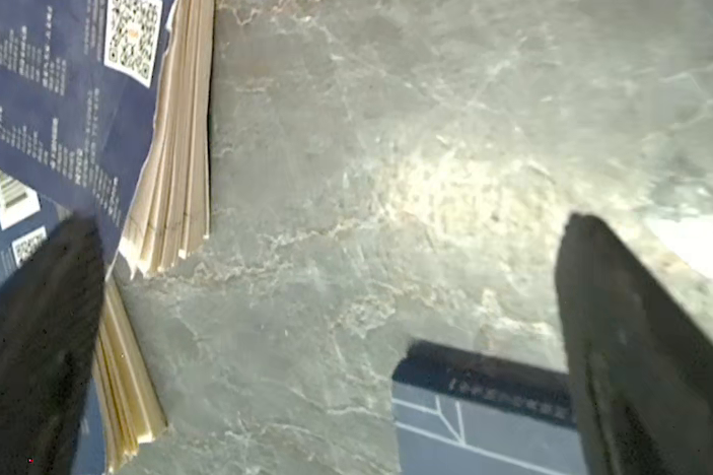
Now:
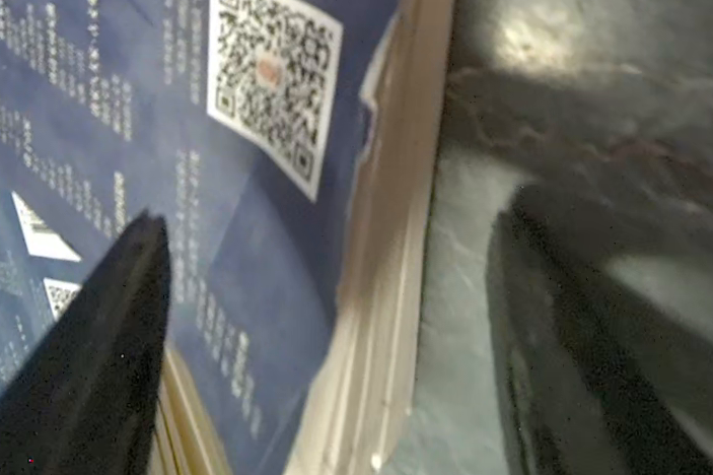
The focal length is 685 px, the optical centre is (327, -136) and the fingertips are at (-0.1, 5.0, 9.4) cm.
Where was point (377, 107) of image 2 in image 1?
[173, 29]
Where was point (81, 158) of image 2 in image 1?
[33, 117]
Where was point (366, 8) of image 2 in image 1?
out of view
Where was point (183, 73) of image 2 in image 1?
[93, 46]
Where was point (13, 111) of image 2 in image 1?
out of view
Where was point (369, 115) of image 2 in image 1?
[170, 34]
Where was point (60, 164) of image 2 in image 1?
[19, 127]
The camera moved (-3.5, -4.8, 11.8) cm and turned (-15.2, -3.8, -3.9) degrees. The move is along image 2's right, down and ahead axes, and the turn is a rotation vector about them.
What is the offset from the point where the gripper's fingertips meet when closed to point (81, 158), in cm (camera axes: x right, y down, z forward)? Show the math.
Match in image 1: (33, 117)
Lens distortion: small
With the camera's turn undone = (33, 117) rotated by (15.2, 3.8, 3.9) degrees = (91, -96)
Disparity in y = -96 − 158 = -254 px
Pixels from centre = -96 − (-136) = 40 px
Depth = (focal length × move down − pixels from centre × move ahead) / disparity = (685 × (-4.8) − 40 × 11.8) / (-254) = (-3288 − 472) / (-254) = -3760 / (-254) = 14.8 cm
Right of the camera ≈ -5.3 cm
Down from the camera ≈ 6.0 cm
Offset = (right, down, depth) − fingertips = (-5.3, 6.0, 14.8) − (-0.1, 5.0, 9.4) = (-5.2, 1.0, 5.4) cm
Between the fingers? no
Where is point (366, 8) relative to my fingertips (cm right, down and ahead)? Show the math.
Match in image 1: out of view, so can't triangulate
Estimated depth ≈ 8.6 cm
Right of the camera = (x − centre x) × depth / focal length = (366 − 327) × 8.6 / 685 = 0.5 cm
Down from the camera = (y − centre y) × depth / focal length = (8 − (-136)) × 8.6 / 685 = 1.8 cm
Offset = (right, down, depth) − fingertips = (0.5, 1.8, 8.6) − (-0.1, 5.0, 9.4) = (0.6, -3.2, -0.8) cm
Between the fingers? no
